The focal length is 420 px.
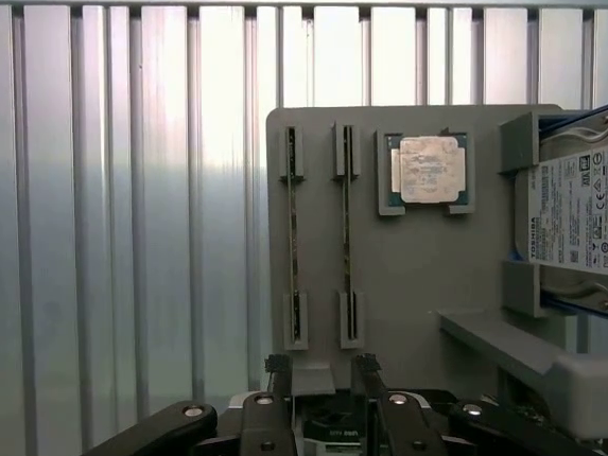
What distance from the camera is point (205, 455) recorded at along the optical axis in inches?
3.69

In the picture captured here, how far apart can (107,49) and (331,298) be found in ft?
0.76

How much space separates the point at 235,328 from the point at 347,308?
80mm

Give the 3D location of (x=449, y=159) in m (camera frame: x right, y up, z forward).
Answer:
(0.095, 0.045, 0.274)

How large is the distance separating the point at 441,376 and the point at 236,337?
0.15 meters

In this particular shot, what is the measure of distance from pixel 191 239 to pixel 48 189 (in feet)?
0.34

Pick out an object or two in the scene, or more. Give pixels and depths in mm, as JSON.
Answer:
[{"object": "drive", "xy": [584, 218], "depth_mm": 215}, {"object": "grey tray", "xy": [410, 287], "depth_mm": 285}, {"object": "CPU", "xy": [427, 170], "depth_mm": 273}]

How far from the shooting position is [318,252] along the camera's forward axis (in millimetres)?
284

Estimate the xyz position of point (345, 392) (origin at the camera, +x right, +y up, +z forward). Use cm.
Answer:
(2.6, -10.2, 25.5)

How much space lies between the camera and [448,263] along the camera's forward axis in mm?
286

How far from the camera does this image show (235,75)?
0.29 meters

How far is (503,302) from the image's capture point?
287 mm

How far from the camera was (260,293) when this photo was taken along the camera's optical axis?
0.952ft

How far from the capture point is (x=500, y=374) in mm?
287

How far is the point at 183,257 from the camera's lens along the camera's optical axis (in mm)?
288
